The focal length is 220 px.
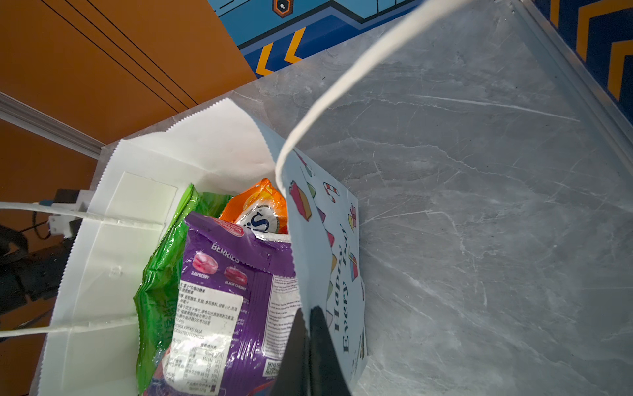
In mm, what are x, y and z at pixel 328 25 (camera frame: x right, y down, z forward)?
(45, -353, 506)

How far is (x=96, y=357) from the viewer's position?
17.1 centimetres

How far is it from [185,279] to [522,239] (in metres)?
0.385

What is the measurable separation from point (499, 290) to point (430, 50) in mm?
403

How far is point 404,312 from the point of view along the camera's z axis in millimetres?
305

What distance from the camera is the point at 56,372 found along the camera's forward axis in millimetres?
154

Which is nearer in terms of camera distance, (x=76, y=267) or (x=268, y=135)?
(x=268, y=135)

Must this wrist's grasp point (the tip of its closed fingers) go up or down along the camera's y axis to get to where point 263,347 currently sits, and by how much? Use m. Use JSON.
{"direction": "down", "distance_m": 0.045}

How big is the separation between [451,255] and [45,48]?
87.6 centimetres

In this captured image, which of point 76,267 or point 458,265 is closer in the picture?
point 76,267

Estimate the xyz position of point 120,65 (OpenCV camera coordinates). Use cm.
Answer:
(-45.2, -28.3, 53.5)

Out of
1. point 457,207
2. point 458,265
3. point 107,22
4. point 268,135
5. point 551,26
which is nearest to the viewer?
point 268,135

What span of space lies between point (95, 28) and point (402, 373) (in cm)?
79.8

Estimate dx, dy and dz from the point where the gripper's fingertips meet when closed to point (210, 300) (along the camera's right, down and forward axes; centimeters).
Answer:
(-6.3, 1.6, 5.2)

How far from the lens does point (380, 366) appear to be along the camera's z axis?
294 millimetres

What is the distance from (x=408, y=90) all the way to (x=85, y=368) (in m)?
0.529

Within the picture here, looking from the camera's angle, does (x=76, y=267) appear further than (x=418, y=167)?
No

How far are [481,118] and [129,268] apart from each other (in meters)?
0.494

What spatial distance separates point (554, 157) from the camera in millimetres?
305

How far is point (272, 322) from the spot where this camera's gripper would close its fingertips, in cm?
7.3

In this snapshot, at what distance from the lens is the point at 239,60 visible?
1.820ft

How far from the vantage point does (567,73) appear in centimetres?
34.9

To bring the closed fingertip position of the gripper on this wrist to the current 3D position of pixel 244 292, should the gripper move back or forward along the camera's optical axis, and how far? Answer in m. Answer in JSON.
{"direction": "forward", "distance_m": 0.062}

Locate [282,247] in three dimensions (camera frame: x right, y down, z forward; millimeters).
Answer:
(-22, 45, 190)

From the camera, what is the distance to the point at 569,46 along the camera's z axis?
1.287ft

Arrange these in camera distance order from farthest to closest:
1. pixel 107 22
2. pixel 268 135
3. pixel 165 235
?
pixel 107 22 → pixel 165 235 → pixel 268 135

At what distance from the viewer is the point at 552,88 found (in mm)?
335
